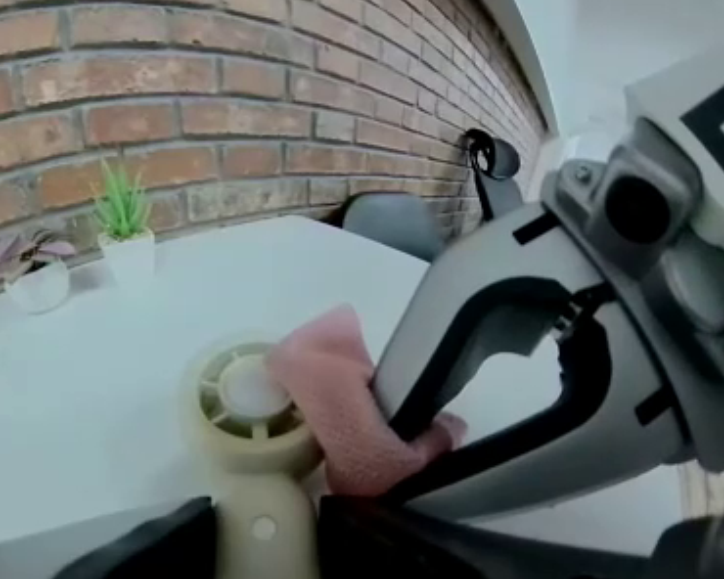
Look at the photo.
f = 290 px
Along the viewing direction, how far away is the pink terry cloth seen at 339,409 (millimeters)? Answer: 93 millimeters.
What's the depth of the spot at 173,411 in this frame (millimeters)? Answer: 128 millimeters.
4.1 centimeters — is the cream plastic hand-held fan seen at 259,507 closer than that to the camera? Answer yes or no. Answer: No.
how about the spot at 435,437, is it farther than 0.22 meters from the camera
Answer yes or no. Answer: No.
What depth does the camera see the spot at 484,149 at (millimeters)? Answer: 1017 millimeters.
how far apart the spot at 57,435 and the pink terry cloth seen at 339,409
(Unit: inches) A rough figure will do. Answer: 6 inches.
